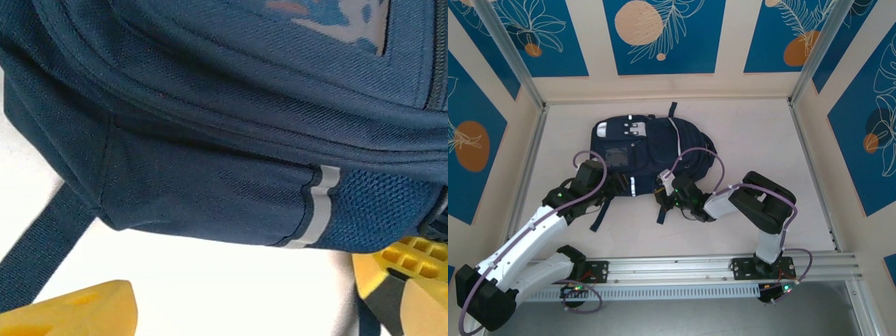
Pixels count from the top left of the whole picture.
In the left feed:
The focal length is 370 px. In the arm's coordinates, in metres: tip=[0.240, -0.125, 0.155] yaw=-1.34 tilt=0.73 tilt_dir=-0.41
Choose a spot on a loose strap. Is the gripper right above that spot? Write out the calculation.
Loose strap: at (27, 256)
Spot straight below the gripper: (155, 243)
Offset right in the image ≈ -0.065 m
Offset up in the image ≈ -0.002 m
Image right, in the arm's axes = (cos(yaw), sin(yaw)) = (cos(-1.34), sin(-1.34)) = (0.229, -0.973)
Image up, in the arm's axes = (-sin(yaw), cos(yaw)) = (0.973, 0.229)
Move = offset right × image right + offset up × image up = -0.065 × (0.229, -0.973) + (-0.002) × (0.973, 0.229) = (-0.017, 0.063) m
Target = tip + move = (0.240, -0.125) + (-0.017, 0.063) = (0.223, -0.062) m
Length of the move = √((-0.017)² + 0.063²) = 0.065 m
Lined up (within 0.02 m)? 0.065 ≥ 0.02, so no
